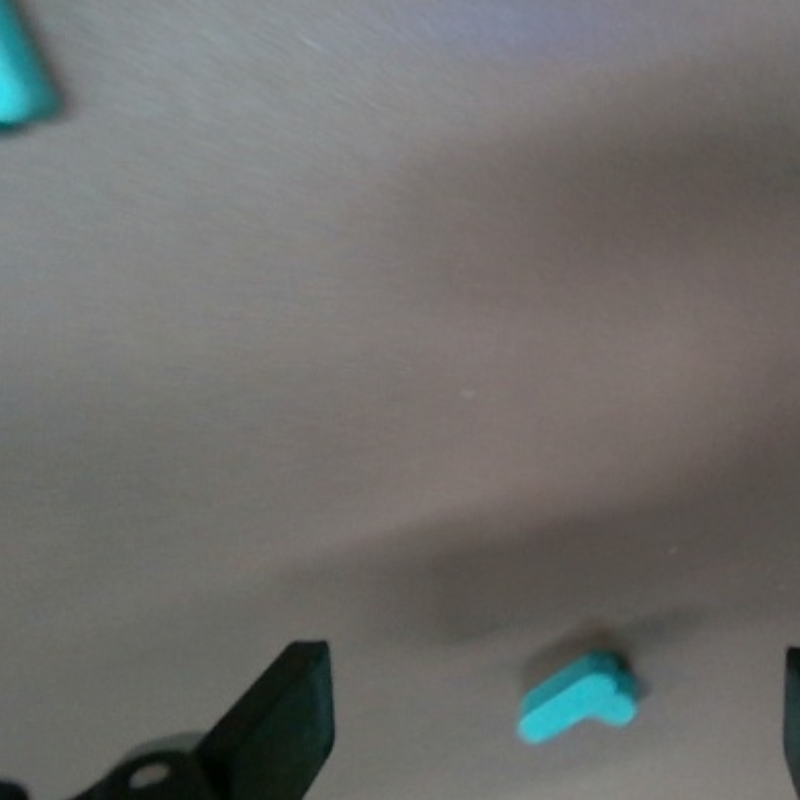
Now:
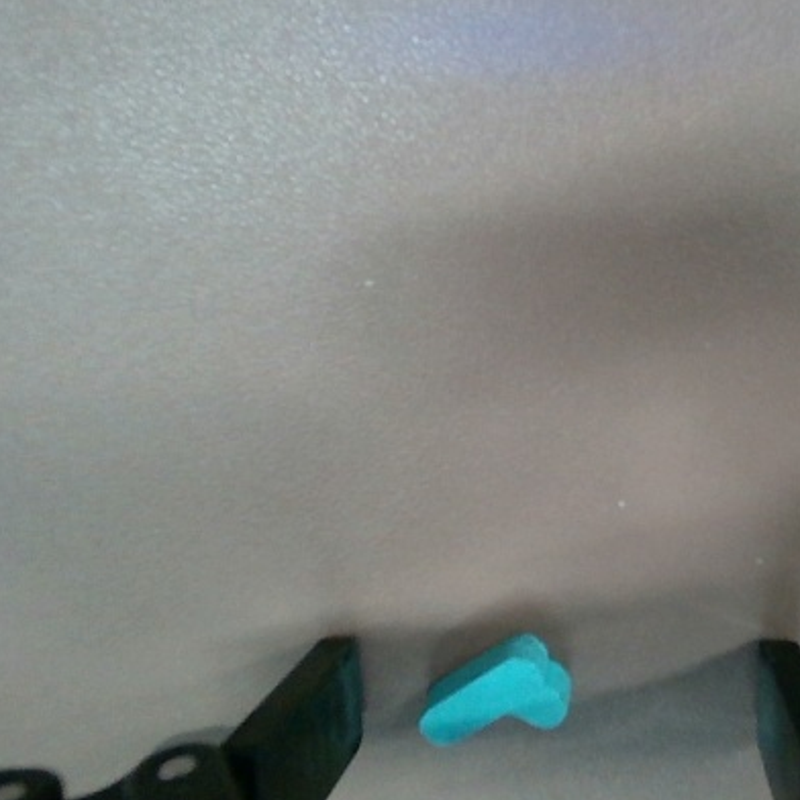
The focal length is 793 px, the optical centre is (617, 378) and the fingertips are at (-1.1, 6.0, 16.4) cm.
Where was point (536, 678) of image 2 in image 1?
[610, 687]
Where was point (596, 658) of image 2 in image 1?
[658, 665]
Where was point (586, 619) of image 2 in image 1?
[645, 632]
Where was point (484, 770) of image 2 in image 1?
[571, 763]
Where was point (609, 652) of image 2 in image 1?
[668, 660]
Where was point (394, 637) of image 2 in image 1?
[487, 655]
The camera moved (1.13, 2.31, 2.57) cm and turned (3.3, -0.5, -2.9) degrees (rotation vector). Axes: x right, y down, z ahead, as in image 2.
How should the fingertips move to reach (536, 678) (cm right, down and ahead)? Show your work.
Match in image 1: (610, 687)
Lens distortion: small
Without the rotation = (610, 687) rotated by (-3.3, 0.5, 2.9) degrees = (600, 740)
Parallax in x = 600 - 536 = 64 px
Pixels from centre = 600 - 617 = -17 px
Depth = (focal length * move right - pixels from centre * move ahead) / parallax = (793 * 1.13 - (-17) * 2.57) / 64 = (896.09 - (-43.69)) / 64 = 939.78 / 64 = 14.7 cm
Right of the camera = (x - centre x) * depth / focal length = (536 - 617) * 14.7 / 793 = -1.5 cm
Down from the camera = (y - centre y) * depth / focal length = (678 - 378) * 14.7 / 793 = 5.6 cm
Offset = (right, down, depth) - fingertips = (-1.5, 5.6, 14.7) - (-1.1, 6.0, 16.4) = (-0.4, -0.4, -1.7) cm
Between the fingers? yes
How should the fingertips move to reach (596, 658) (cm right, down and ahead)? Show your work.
Match in image 1: (658, 665)
Lens distortion: small
Without the rotation = (658, 665) rotated by (-3.3, 0.5, 2.9) degrees = (650, 720)
Parallax in y = 720 - 658 = 62 px
Pixels from centre = 720 - 378 = 342 px
Depth = (focal length * move down - pixels from centre * move ahead) / parallax = (793 * 2.31 - 342 * 2.57) / 62 = (1831.83 - 878.94) / 62 = 952.89 / 62 = 15.4 cm
Right of the camera = (x - centre x) * depth / focal length = (596 - 617) * 15.4 / 793 = -0.4 cm
Down from the camera = (y - centre y) * depth / focal length = (658 - 378) * 15.4 / 793 = 5.4 cm
Offset = (right, down, depth) - fingertips = (-0.4, 5.4, 15.4) - (-1.1, 6.0, 16.4) = (0.7, -0.6, -1.0) cm
Between the fingers? yes
